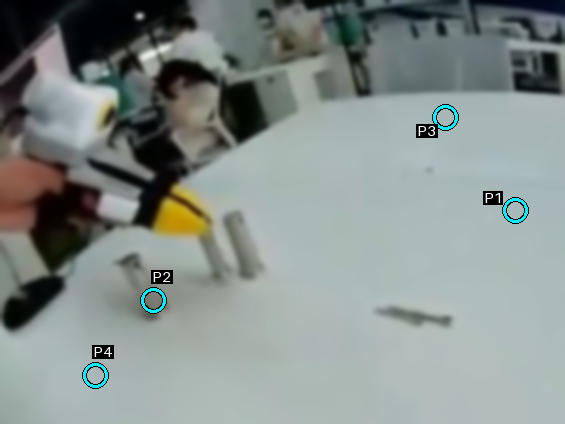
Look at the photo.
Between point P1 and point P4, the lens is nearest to point P4.
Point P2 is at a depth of 36.0 centimeters.
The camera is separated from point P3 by 75.9 centimeters.
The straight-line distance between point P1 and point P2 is 38.4 centimeters.
